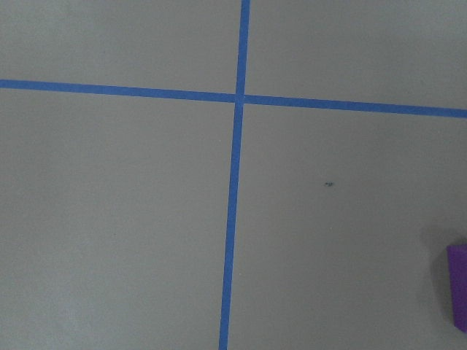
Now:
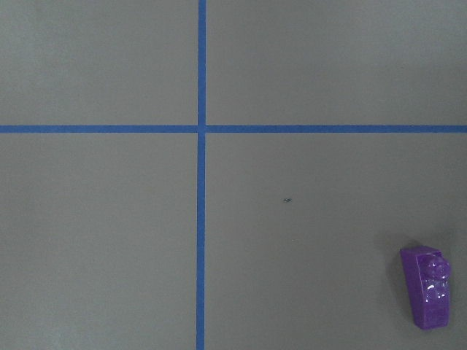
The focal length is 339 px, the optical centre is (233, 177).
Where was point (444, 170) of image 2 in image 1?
out of view
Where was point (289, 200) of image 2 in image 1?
[331, 184]
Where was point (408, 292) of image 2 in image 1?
[452, 292]
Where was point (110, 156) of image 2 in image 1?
[137, 122]
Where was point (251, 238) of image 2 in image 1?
[286, 222]
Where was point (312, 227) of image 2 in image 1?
[354, 216]
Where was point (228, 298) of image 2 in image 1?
[256, 285]
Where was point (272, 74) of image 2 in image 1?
[323, 42]
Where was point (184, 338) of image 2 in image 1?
[207, 323]
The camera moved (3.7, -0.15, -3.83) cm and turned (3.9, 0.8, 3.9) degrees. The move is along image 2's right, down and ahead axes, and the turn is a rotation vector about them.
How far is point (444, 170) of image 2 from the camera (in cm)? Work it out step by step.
Same point in image 1: out of view, so can't triangulate
Depth by eye ≈ 42.6 cm
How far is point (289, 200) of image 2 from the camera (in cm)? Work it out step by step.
Same point in image 1: (331, 184)
Lens distortion: small
Without the rotation = (331, 184) rotated by (-3.9, -0.8, -3.9) degrees = (327, 201)
Shift in x = 327 - 289 = 38 px
Pixels from centre = 327 - 233 = 94 px
Depth = (focal length · move right - pixels from centre · move ahead) / shift = (339 · 3.7 - 94 · (-3.83)) / 38 = (1254.3 - (-360.02)) / 38 = 1614.32 / 38 = 42.5 cm
